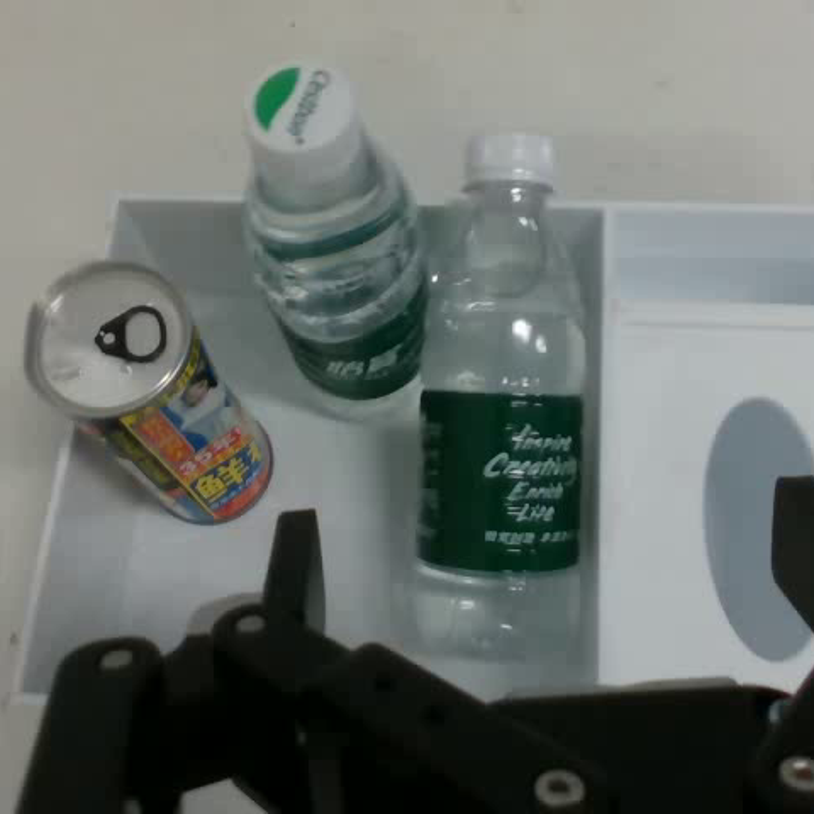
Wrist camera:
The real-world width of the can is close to 4.8 centimeters.
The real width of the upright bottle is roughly 5.4 centimeters.
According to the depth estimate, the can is 32.4 centimeters from the camera.
